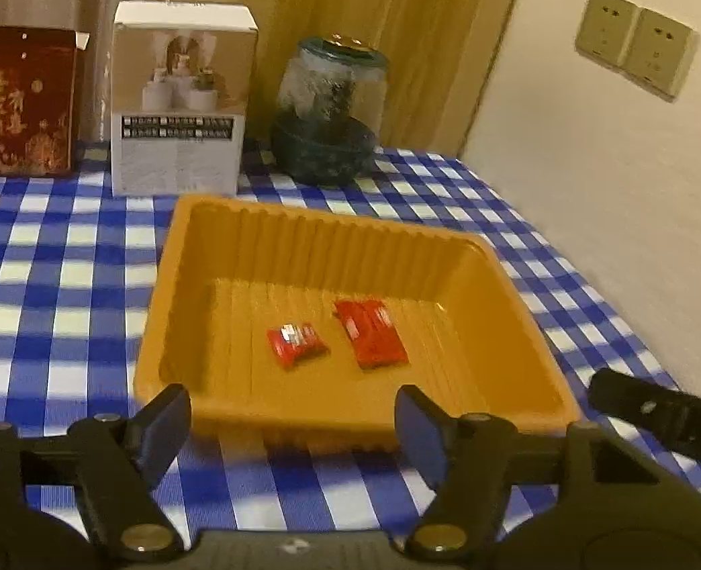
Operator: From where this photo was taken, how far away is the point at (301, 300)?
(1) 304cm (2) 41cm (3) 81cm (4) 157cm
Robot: (2)
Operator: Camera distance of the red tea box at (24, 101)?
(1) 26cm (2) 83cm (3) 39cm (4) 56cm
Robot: (3)
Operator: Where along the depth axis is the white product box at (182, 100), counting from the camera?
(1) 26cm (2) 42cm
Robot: (2)
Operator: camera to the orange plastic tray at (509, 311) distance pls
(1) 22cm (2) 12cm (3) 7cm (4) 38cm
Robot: (4)
